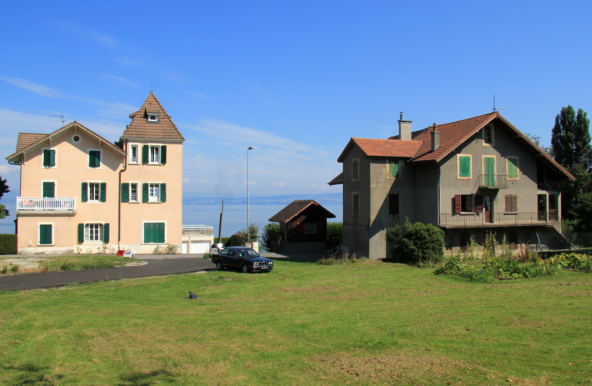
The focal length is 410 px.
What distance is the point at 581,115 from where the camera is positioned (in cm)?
4594

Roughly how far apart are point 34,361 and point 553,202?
41967mm

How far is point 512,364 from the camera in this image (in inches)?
319

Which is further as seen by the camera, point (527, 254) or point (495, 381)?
point (527, 254)

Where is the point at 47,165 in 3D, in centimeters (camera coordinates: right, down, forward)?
(-2060, -226, 3388)

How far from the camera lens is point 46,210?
32688 millimetres

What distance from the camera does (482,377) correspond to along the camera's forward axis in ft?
24.6

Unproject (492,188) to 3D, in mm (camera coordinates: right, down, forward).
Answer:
(15604, -329, 32406)

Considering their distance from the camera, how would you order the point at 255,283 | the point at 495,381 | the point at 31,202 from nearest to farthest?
the point at 495,381, the point at 255,283, the point at 31,202

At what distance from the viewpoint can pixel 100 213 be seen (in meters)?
34.9

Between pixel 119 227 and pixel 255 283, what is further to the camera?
pixel 119 227

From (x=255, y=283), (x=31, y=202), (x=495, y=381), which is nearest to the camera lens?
(x=495, y=381)

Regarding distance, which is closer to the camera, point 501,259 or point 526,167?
point 501,259

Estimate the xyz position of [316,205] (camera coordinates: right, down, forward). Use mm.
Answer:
(2163, 1263, 42844)

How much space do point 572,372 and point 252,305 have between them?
951 cm

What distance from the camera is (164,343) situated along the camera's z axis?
977 cm

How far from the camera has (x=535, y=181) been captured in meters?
34.2

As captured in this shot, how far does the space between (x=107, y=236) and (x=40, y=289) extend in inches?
717

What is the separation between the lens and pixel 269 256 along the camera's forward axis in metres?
37.1

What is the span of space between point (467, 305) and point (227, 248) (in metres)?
15.3

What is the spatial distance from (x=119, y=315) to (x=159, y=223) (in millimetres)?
24861

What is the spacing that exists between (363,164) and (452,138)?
7042mm

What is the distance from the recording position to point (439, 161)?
99.9ft
